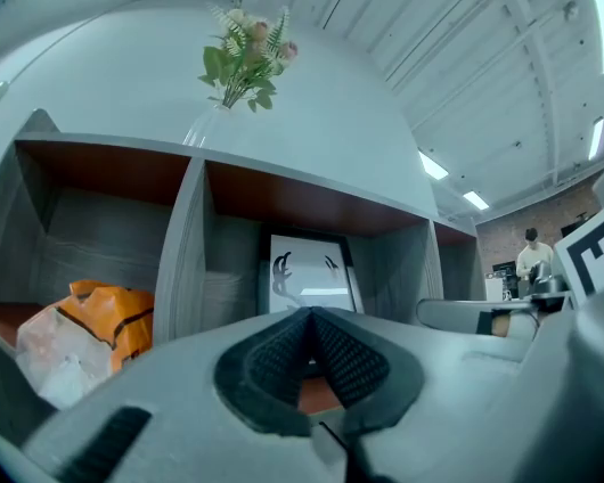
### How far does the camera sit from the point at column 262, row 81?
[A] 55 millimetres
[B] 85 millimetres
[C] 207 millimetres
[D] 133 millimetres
[C] 207 millimetres

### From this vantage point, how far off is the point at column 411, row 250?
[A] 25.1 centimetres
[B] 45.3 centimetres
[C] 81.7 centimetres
[A] 25.1 centimetres

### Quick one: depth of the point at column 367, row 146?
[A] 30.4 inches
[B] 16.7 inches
[B] 16.7 inches

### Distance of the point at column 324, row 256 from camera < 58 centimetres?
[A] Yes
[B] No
[A] Yes

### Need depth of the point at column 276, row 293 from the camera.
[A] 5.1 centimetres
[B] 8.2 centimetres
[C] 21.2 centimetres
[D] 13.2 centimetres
[C] 21.2 centimetres

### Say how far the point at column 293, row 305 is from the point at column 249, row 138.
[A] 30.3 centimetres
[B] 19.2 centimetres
[A] 30.3 centimetres

